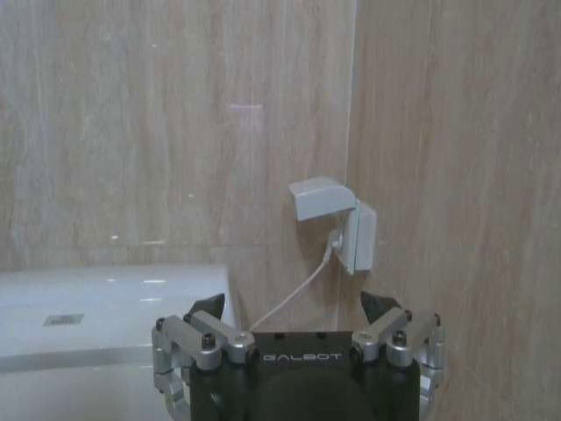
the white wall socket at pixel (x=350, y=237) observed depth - 535 millimeters
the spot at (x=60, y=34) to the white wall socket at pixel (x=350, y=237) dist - 603 millimeters
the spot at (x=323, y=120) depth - 605 millimeters
